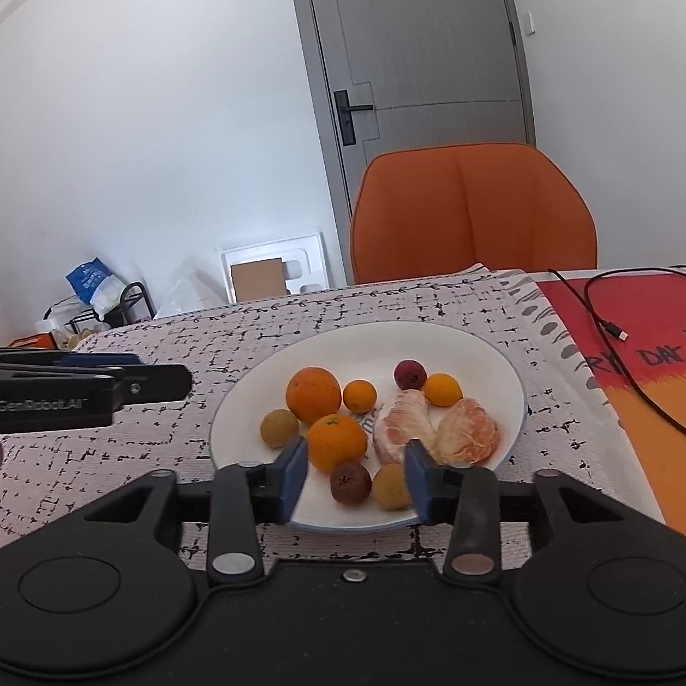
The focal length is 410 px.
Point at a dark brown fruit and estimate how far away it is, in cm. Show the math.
Location: (351, 483)
Edge pixels: (350, 461), (350, 507)
Span in pixels = 507 - 461 = 46 px
Actual span: about 2.6 cm
Depth = focal length * actual span / span in pixels = 410 * 2.6 / 46 = 23.2 cm
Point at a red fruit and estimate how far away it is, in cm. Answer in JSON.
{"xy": [410, 374], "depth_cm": 30.3}
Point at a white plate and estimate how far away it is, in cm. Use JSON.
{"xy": [509, 382], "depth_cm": 25.1}
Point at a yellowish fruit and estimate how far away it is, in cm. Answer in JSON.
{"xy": [392, 487], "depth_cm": 20.9}
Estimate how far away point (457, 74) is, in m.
1.33
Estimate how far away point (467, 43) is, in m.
1.26
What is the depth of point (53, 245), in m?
1.75
